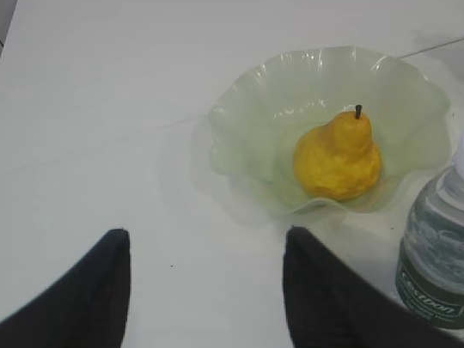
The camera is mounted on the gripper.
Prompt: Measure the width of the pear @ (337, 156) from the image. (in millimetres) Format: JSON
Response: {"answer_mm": 71}

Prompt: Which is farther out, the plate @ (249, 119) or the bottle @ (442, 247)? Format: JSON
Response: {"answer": "plate"}

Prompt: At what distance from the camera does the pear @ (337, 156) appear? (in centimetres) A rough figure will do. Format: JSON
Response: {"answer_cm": 35}

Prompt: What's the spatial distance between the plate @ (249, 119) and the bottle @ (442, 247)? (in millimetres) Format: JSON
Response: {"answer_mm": 254}

